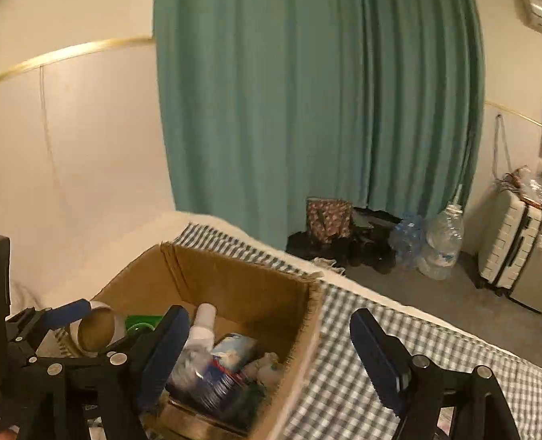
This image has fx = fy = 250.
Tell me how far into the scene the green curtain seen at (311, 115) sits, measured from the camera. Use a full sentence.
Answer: Looking through the camera, the green curtain seen at (311, 115) is about 1.253 meters away.
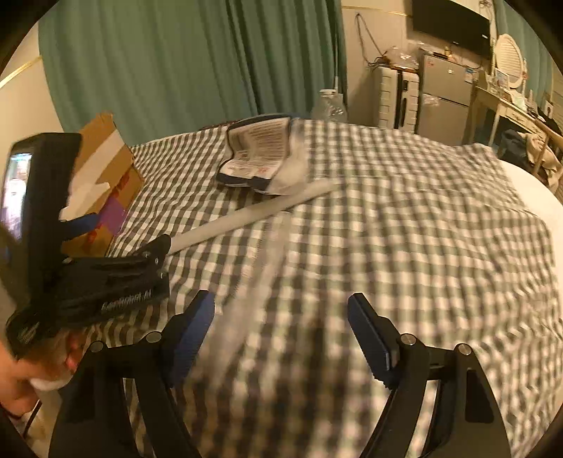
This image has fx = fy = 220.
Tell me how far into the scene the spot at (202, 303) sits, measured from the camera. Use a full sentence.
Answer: Looking through the camera, the spot at (202, 303) is about 0.095 meters away.
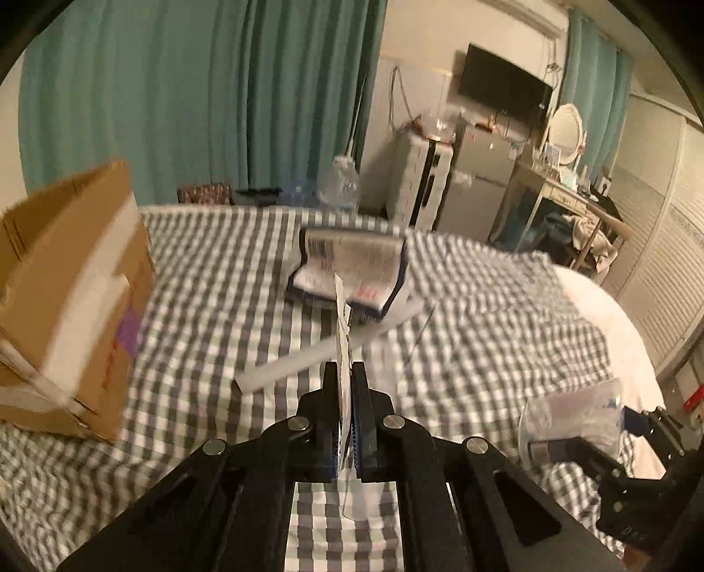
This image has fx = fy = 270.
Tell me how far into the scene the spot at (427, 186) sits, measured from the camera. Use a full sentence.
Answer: Looking through the camera, the spot at (427, 186) is about 1.386 meters away.
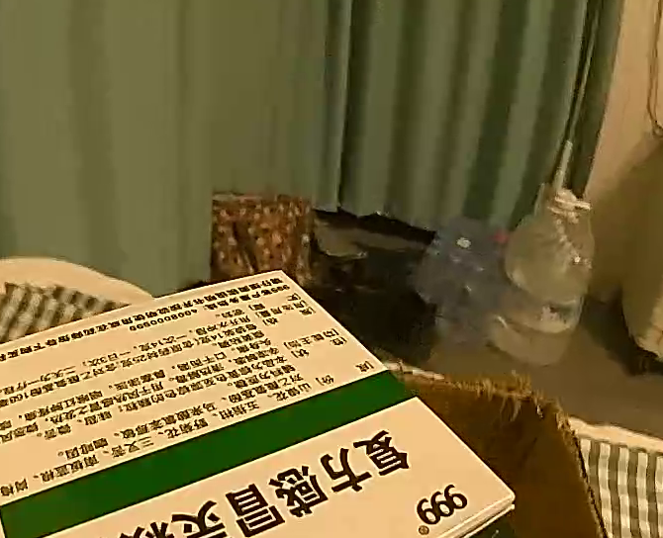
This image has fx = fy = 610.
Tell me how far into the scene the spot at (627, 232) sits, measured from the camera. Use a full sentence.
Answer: Looking through the camera, the spot at (627, 232) is about 1.852 meters away.
